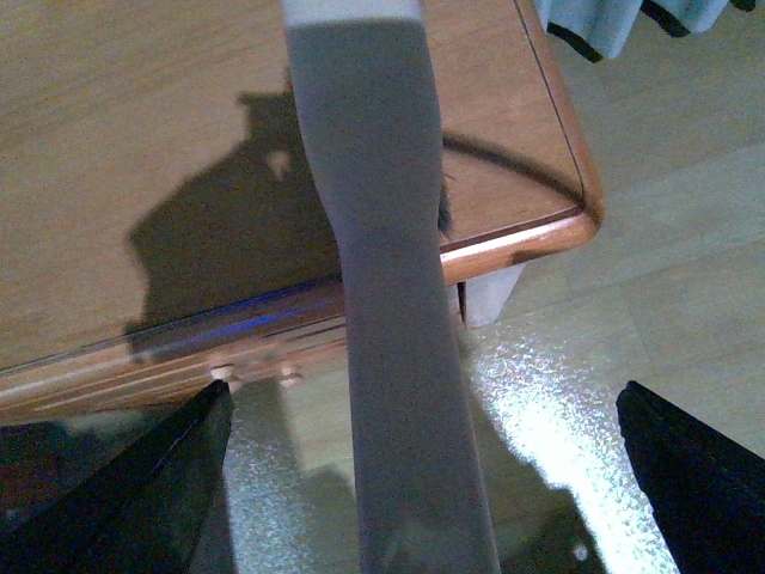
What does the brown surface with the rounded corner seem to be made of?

It seems to be made of wood.

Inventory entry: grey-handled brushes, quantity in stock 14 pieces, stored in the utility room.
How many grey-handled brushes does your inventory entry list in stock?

The entry lists 14 pieces in stock.

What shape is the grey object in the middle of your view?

Long and narrow

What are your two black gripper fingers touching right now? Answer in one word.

Nothing

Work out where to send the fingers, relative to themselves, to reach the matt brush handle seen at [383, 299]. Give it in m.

About 0.008 m to the left, 0.017 m up and 0.012 m forward.

